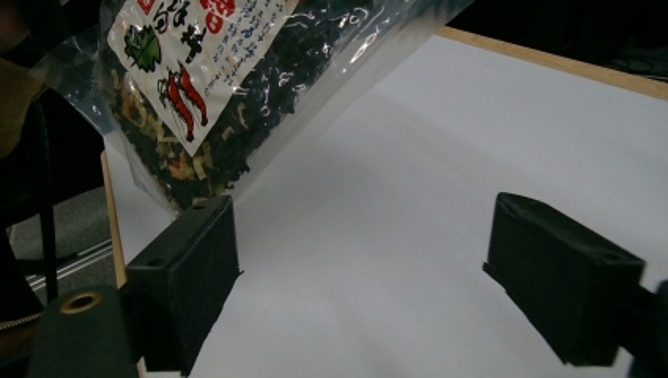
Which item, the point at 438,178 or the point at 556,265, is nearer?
the point at 556,265

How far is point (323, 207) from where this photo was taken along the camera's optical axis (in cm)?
30.1

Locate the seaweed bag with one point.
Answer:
(229,87)

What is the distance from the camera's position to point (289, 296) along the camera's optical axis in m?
0.242

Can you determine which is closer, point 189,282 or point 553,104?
point 189,282

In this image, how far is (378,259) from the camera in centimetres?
25.3

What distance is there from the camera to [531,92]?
0.383m

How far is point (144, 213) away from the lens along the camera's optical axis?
1.089 feet

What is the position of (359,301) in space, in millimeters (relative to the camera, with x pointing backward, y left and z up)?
(-231, -18, -75)

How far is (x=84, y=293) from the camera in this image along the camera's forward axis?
6.4 centimetres

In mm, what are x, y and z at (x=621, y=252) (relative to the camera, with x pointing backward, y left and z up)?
(-67, -57, -12)

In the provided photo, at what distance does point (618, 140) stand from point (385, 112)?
0.220m

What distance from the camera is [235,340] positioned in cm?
22.5

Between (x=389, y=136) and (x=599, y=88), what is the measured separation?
0.234 metres

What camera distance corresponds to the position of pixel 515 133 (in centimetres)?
33.5

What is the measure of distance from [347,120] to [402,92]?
3.37 inches

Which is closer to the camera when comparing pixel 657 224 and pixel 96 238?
pixel 657 224

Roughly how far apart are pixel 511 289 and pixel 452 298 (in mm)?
143
